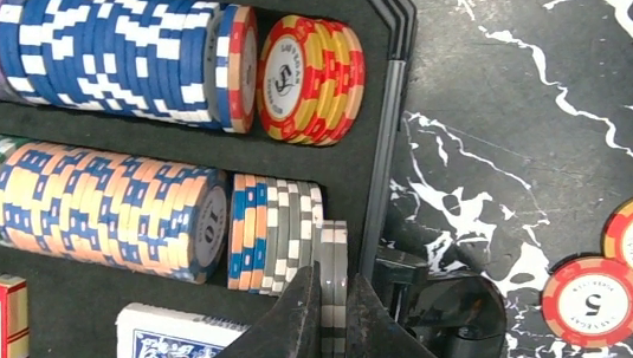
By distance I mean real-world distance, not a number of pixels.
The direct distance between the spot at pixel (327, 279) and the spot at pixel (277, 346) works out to 3.9 cm.
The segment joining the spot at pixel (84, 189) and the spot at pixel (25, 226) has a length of 2.4 cm.
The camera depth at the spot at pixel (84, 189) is 16.4 cm.
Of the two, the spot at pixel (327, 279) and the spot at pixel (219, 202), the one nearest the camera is the spot at pixel (327, 279).
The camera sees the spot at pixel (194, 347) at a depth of 17.4 cm.
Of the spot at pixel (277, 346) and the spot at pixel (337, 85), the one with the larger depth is the spot at pixel (337, 85).
